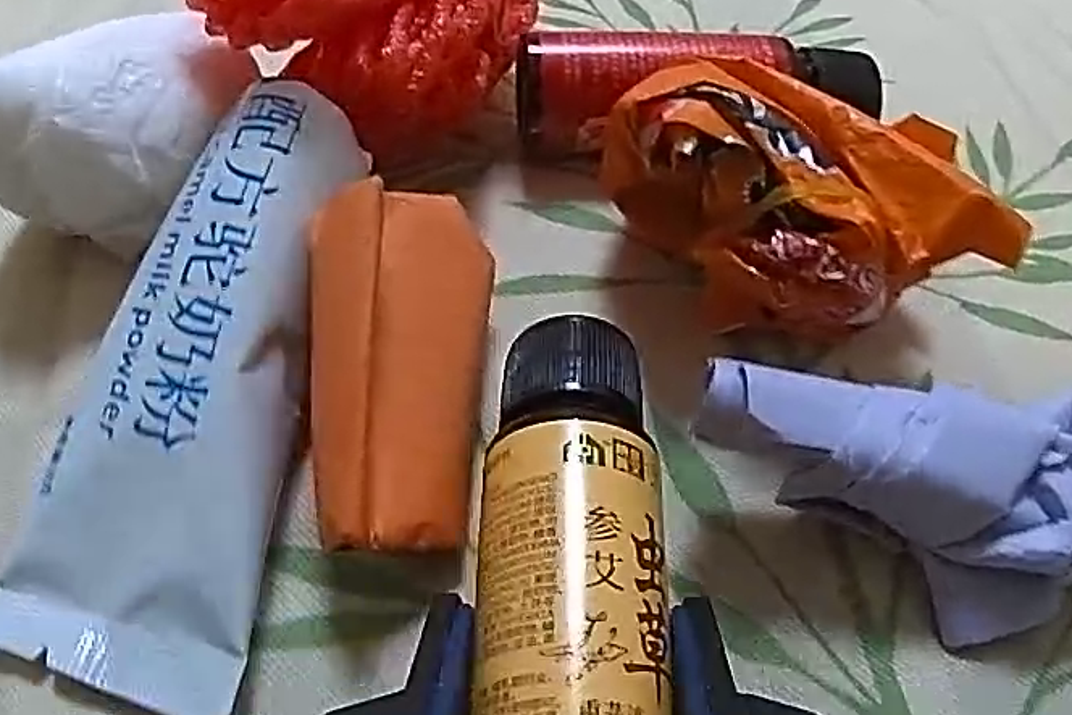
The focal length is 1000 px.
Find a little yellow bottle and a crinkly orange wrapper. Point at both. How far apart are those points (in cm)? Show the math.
Little yellow bottle: pixel (573, 588), depth ≈ 10.9 cm
Crinkly orange wrapper: pixel (783, 217), depth ≈ 13.7 cm
Difference across the image ≈ 5.5 cm
Depth difference = 13.7 - 10.9 = 2.8 cm
Total distance = √(difference across the image² + depth difference²) = √(5.5² + 2.8²) = 6.2 cm
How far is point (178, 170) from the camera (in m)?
0.153
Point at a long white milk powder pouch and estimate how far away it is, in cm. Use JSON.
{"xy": [186, 410], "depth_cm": 12.6}
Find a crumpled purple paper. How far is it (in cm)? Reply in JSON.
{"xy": [961, 475], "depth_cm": 12.3}
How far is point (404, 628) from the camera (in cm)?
12.7
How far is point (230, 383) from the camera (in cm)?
12.6
